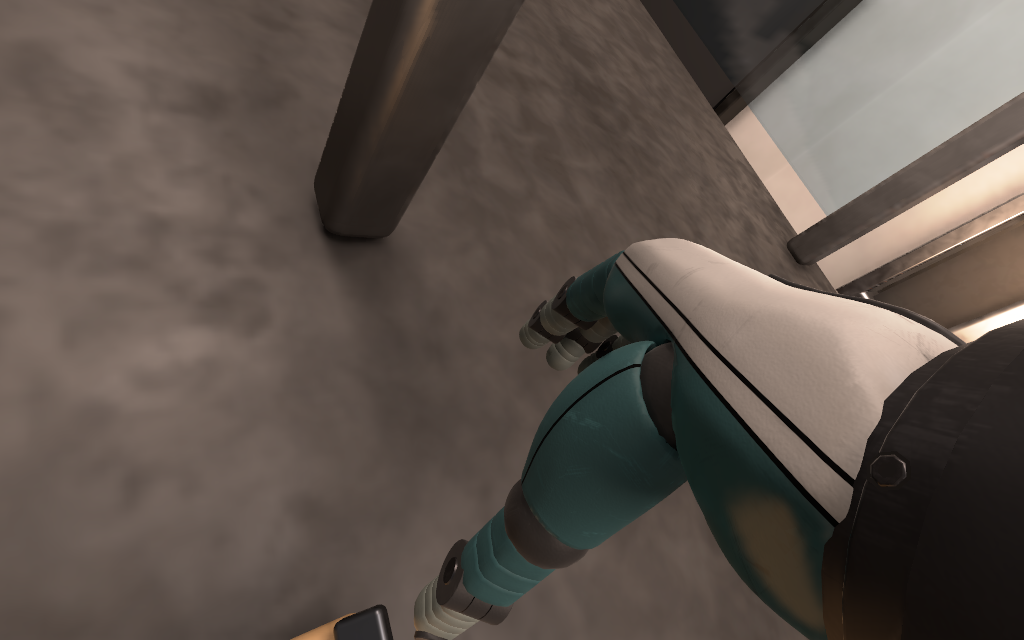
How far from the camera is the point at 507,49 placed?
1.910 feet

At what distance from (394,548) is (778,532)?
21.7cm

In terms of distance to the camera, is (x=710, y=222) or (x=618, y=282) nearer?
(x=618, y=282)

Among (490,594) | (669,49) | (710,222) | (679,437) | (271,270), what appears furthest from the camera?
(669,49)

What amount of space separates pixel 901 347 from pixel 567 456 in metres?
0.057

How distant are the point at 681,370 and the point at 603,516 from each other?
1.43 inches

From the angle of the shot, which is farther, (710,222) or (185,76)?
(710,222)

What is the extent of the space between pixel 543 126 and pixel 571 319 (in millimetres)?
418

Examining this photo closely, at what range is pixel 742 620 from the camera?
332mm

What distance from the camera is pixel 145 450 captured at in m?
0.199

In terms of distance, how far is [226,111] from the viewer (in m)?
0.307

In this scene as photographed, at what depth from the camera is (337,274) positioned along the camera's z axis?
0.958ft

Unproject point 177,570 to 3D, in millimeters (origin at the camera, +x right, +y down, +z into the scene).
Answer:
(-134, 100, 186)

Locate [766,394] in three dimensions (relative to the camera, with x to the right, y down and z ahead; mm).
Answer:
(34, 10, 63)

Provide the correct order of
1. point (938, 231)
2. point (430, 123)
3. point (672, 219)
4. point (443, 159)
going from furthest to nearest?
point (938, 231)
point (672, 219)
point (443, 159)
point (430, 123)

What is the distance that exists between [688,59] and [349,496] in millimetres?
2576

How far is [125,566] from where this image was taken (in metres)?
0.178

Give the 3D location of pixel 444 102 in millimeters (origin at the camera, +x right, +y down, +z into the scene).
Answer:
(-34, -109, 232)

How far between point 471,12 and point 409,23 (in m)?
0.027

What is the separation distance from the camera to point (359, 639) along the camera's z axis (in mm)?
175

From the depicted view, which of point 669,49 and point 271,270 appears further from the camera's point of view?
point 669,49

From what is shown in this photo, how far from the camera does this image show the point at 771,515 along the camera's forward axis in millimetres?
57

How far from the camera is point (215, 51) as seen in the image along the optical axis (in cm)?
32.7
